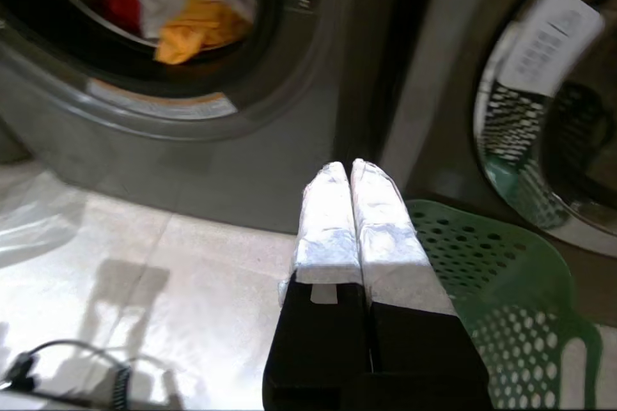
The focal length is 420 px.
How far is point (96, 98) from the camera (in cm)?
65.1
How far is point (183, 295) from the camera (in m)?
0.813
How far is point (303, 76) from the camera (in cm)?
52.2
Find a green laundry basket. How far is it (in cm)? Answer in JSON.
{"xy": [499, 266], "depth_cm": 66.6}
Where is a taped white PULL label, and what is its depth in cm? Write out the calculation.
Position in the image: (561, 23)
Opposite edges: (518, 89), (579, 0)
Size in pixels = sqrt((579 - 518)**2 + (89 - 0)**2) = 108 px
Physical size ~ 9.3 cm
Depth = focal length * physical size / size in pixels = 420 * 9.3 / 108 = 36.2 cm
